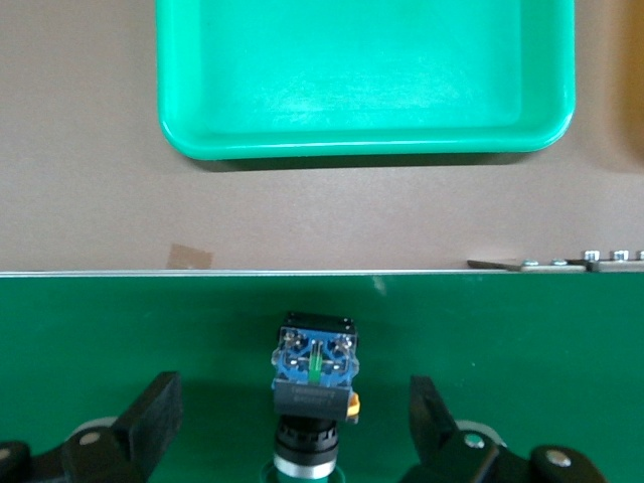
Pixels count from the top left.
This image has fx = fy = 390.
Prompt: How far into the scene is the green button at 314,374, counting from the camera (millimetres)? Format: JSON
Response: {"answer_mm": 144}

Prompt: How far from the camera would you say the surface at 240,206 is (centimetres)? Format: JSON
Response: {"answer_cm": 26.1}

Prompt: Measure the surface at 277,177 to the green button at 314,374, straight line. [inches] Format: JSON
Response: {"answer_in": 6.0}

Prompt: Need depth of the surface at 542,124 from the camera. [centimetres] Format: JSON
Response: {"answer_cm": 23.8}

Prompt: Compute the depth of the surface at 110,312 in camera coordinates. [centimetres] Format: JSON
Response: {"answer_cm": 19.0}

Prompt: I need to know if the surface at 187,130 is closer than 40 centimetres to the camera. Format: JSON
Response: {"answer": true}

